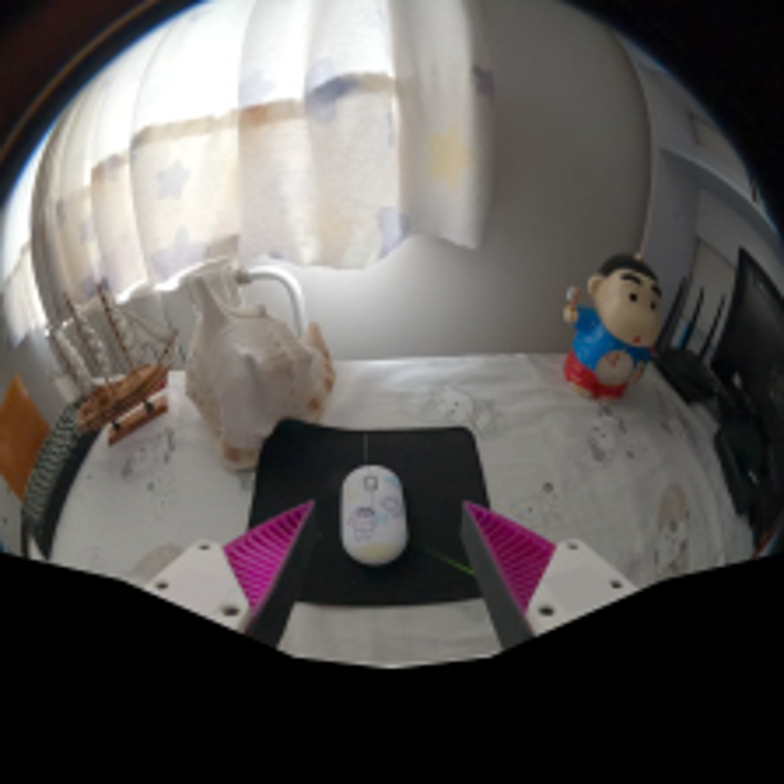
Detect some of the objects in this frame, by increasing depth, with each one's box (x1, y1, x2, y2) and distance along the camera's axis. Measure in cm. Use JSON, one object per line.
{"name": "white computer mouse", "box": [340, 466, 410, 567], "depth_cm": 26.0}
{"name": "cartoon boy figurine", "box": [564, 256, 662, 399], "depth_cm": 31.2}
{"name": "black mouse pad", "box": [248, 420, 490, 606], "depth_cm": 32.1}

